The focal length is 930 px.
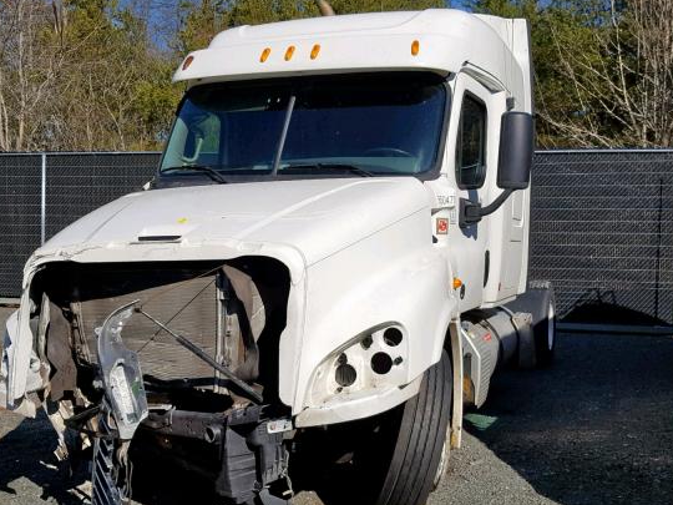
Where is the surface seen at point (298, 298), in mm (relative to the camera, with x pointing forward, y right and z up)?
(4298, -176, -213)

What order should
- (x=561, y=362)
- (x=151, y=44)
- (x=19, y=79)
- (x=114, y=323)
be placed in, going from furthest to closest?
(x=151, y=44) → (x=19, y=79) → (x=561, y=362) → (x=114, y=323)

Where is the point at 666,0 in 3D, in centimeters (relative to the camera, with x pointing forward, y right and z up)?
(1606, 564, 431)

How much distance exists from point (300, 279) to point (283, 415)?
672 millimetres

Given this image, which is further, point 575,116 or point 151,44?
point 151,44

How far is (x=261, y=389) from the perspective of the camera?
4.50 meters

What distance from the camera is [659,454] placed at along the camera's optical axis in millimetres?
6866

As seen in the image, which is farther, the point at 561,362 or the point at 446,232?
the point at 561,362

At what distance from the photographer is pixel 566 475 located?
638cm

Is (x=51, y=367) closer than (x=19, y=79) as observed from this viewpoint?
Yes

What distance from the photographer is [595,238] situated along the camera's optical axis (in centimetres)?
1290

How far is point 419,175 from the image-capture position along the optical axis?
562cm

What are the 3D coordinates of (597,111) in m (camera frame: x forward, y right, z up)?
(18.44, 5.13, 2.77)

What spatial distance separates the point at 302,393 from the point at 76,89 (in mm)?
16297

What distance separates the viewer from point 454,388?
5.49 meters

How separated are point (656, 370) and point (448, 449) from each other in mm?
5528

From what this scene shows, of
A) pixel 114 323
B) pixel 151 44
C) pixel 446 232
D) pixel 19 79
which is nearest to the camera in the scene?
pixel 114 323

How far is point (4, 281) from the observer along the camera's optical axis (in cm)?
1526

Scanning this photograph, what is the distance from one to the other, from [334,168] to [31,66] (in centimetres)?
1395

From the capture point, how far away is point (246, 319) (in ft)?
14.7

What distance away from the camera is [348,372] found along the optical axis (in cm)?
448

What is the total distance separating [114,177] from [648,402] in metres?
9.10

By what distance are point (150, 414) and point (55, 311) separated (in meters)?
0.84
